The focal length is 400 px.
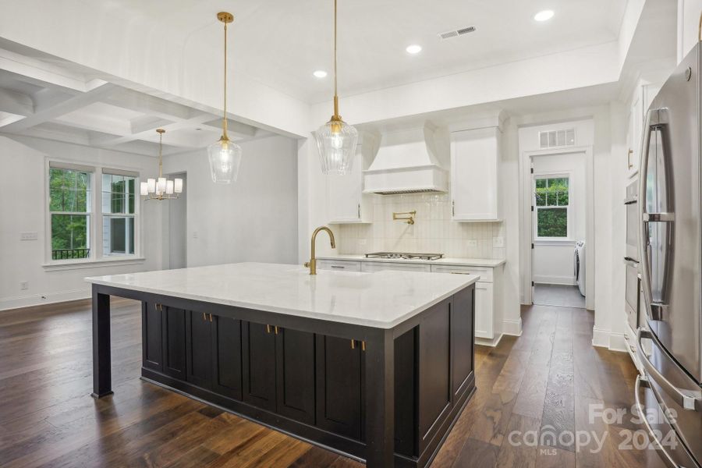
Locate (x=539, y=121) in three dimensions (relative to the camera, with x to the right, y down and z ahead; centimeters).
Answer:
(206, -124, 434)

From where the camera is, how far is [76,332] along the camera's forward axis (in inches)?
181

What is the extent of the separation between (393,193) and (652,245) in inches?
140

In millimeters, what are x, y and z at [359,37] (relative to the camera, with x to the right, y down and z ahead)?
(71, -1699, 3412)

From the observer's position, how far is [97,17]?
2908 mm

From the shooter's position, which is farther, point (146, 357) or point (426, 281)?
point (146, 357)

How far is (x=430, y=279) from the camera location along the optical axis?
262 centimetres

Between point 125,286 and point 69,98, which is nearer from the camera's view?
point 125,286

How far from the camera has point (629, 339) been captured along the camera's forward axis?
11.1 ft

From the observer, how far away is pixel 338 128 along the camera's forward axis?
2418 millimetres

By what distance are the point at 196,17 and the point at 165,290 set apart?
2210mm

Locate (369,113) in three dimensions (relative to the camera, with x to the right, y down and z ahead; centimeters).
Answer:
(21, -141, 463)

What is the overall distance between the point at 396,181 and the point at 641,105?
7.85ft

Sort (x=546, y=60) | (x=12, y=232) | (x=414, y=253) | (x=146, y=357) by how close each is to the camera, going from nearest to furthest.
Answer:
(x=146, y=357) < (x=546, y=60) < (x=414, y=253) < (x=12, y=232)

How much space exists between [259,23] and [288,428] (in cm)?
300

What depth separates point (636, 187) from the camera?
294 centimetres

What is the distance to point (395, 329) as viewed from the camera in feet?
5.35

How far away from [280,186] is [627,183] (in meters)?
4.51

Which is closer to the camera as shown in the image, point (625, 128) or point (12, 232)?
point (625, 128)

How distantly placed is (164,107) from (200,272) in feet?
8.85

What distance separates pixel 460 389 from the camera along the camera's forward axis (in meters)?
2.61

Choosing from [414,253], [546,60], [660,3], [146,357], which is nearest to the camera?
[660,3]

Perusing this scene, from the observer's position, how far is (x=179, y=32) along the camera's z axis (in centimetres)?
335
